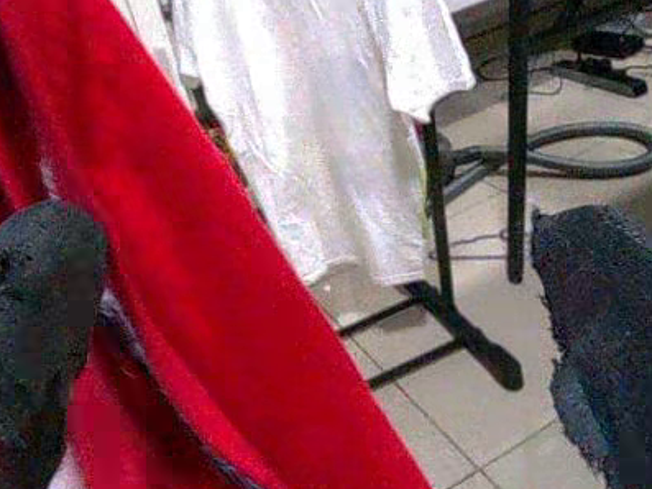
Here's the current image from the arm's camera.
Need depth of the spot at (532, 466) from the camera. (in inches) No need to be exact.
about 39 inches
Need depth of the spot at (508, 260) from the camera. (in inches) No need to be exact.
about 51 inches
Need depth of the spot at (335, 199) from the camera. (in inches) No need to be exact.
about 41 inches
Need depth of the spot at (439, 414) from the camera. (in inches) No need to be exact.
about 43 inches
